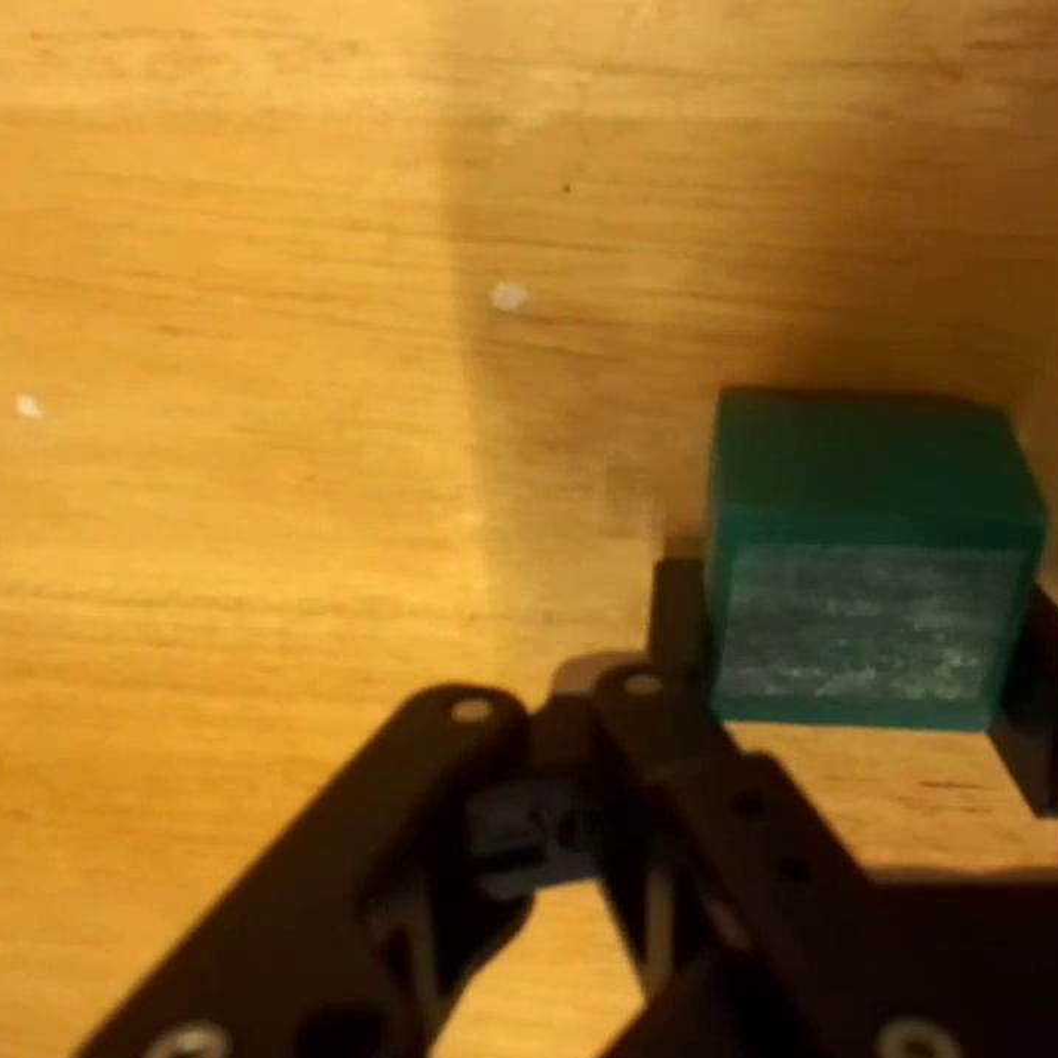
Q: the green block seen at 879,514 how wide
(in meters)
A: 0.040
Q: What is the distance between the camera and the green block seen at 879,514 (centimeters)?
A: 13.1
